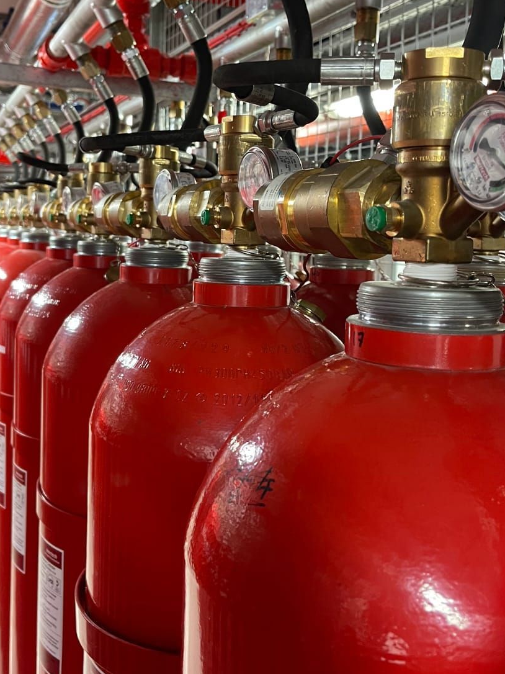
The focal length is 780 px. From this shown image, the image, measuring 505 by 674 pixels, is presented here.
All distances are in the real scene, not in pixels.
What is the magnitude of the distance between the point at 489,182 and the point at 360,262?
0.65m

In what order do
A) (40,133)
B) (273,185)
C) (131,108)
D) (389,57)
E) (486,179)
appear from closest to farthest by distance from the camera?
(486,179), (389,57), (273,185), (131,108), (40,133)

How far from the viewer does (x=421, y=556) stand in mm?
378

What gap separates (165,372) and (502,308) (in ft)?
1.03

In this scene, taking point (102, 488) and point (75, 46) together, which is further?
point (75, 46)

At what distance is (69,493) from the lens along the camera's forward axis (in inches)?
38.4

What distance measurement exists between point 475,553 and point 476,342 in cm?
13

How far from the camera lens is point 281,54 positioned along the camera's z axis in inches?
40.2

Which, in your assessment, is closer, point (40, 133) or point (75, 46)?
point (75, 46)

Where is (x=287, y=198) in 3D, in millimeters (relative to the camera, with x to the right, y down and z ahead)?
(28, -110, 618)

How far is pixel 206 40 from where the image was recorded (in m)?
1.06

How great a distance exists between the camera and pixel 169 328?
2.40ft

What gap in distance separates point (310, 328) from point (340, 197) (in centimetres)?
20

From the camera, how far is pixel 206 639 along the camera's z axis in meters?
0.46

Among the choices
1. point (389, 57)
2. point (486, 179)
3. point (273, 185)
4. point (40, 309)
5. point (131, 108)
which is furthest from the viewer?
point (131, 108)

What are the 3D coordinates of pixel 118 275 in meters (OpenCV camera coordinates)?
(-0.20, -0.09, 1.16)

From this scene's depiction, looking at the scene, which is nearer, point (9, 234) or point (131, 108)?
point (131, 108)

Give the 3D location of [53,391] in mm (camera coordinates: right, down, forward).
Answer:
(-250, 68, 985)

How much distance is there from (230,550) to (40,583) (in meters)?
0.69

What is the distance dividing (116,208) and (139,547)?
0.56m

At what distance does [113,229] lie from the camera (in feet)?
3.80

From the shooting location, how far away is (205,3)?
229 centimetres

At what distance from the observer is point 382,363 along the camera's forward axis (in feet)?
1.56
